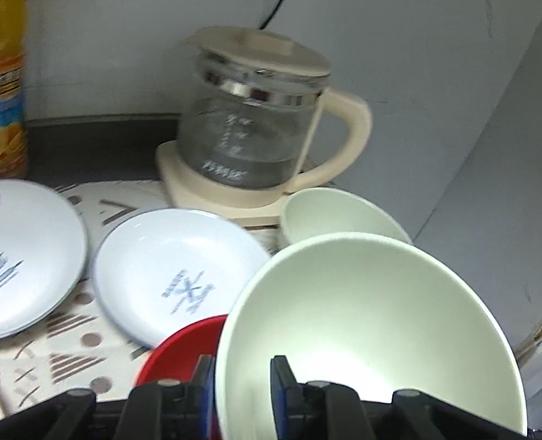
From where the picture was taken, the large pale green bowl near (367, 341) is about 22 cm away.
Between point (118, 3) and point (485, 169), the one more in the foreground is point (118, 3).
Point (118, 3) lies at a distance from the large pale green bowl near (367, 341) of about 46 cm.
Measured from the camera, point (367, 22) is 61 cm away.
